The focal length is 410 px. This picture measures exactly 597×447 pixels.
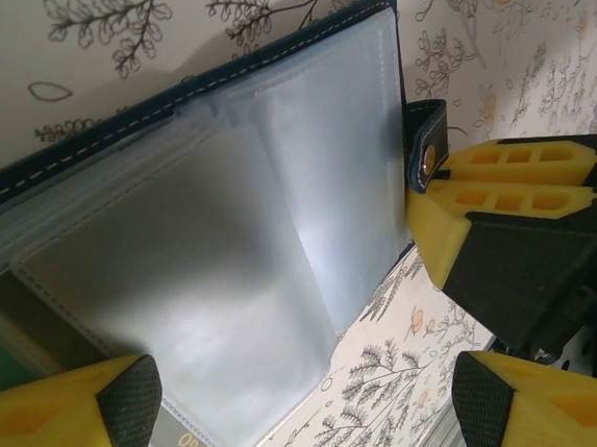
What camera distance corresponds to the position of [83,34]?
77 millimetres

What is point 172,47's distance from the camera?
0.294 feet

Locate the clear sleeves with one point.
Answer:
[230, 243]

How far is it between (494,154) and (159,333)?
0.452 feet

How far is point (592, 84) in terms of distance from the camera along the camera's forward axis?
12.90 inches

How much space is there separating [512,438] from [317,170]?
75 millimetres

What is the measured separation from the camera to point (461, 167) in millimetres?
156

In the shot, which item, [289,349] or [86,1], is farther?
[289,349]

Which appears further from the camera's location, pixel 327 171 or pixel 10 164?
pixel 327 171

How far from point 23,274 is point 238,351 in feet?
0.195

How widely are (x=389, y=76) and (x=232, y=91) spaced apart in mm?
54

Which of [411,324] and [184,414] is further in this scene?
[411,324]

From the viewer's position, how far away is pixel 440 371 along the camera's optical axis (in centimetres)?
25.8

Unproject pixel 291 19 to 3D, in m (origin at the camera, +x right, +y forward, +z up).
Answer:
(-0.002, 0.109, 0.055)

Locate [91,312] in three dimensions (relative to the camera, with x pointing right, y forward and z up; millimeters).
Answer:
(-42, 82, -18)

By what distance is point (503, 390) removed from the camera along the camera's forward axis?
0.236 ft

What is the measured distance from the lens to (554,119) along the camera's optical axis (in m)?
0.284

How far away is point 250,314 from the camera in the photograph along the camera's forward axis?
0.369 feet
